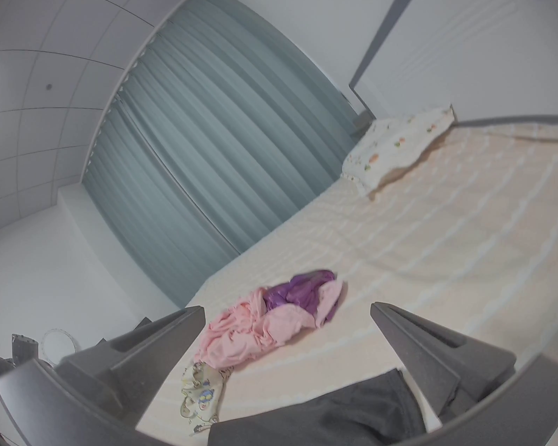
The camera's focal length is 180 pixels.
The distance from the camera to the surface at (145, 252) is 2.19m.
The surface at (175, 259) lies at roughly 2.13m from the camera.
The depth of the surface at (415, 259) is 0.27m.
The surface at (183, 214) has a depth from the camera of 1.87m.
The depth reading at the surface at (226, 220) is 1.80m.
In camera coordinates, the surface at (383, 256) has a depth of 0.34m.
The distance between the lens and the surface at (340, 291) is 0.33m.
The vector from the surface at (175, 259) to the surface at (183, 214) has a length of 0.68m.
